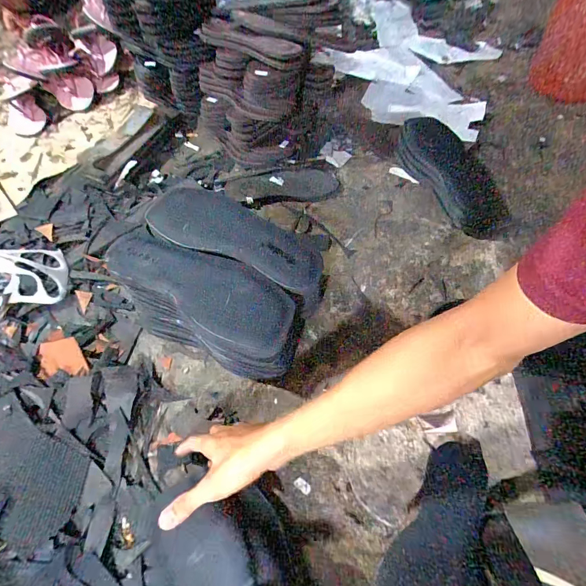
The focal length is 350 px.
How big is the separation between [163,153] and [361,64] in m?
0.53

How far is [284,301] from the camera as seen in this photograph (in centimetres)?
59.7

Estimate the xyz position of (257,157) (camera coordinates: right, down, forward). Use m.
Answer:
(-0.078, -0.292, 0.733)

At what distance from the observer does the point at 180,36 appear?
2.214 feet

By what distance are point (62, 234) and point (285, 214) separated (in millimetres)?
440

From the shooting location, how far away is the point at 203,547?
0.46 meters

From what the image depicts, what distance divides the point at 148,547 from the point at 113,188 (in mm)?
626

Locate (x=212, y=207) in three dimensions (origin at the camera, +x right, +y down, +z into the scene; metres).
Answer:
(-0.162, -0.172, 0.681)

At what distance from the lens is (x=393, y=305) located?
611 mm

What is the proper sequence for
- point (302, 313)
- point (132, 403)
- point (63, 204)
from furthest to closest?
point (63, 204)
point (302, 313)
point (132, 403)

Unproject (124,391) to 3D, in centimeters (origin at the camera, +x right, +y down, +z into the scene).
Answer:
(-24.8, 14.3, 50.9)

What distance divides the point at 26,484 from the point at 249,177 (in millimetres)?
624

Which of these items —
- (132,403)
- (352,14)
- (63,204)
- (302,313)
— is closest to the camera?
(132,403)

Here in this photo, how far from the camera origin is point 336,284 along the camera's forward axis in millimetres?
622

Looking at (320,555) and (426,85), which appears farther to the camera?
(426,85)

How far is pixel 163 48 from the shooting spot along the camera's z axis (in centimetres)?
71.6

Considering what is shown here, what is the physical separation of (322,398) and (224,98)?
0.64 metres

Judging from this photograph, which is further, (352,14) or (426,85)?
(352,14)

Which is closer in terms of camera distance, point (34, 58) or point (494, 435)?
point (494, 435)

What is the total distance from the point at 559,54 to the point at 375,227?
61.4 centimetres

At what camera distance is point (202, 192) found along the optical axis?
2.253ft

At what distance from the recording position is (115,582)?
0.45 m

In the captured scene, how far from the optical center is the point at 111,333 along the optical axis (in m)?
0.57
